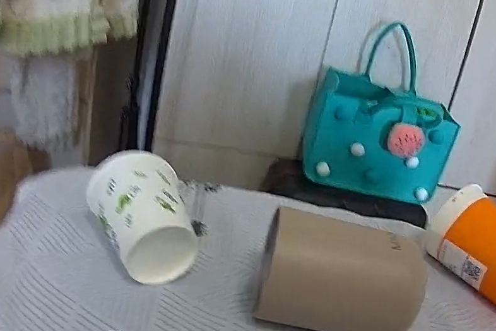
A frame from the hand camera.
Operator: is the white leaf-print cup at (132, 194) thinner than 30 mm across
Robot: No.
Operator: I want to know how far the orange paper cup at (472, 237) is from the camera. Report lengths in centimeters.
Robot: Estimated at 39.0 cm.
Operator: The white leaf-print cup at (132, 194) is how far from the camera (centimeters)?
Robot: 30.6 cm, roughly.
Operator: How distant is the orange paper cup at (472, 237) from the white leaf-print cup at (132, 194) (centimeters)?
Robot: approx 28.4 cm
